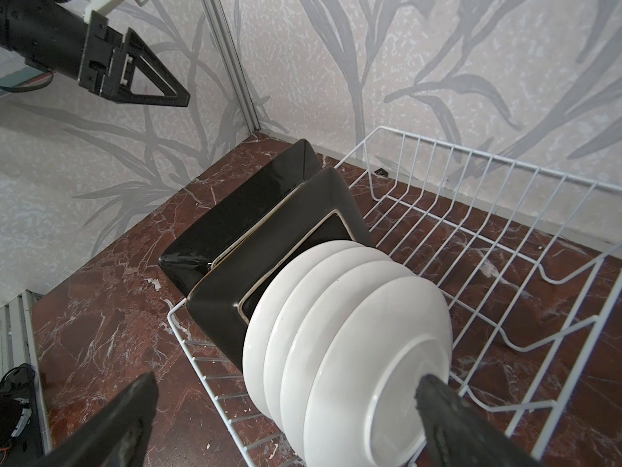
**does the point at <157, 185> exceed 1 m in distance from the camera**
no

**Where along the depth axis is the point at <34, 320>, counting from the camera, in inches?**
19.6 in

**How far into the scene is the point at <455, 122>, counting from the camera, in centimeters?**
46.6 cm

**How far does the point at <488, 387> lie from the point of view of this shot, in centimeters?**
32.6 cm

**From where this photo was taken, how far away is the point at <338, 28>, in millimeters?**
488 mm

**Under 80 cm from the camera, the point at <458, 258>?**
yes

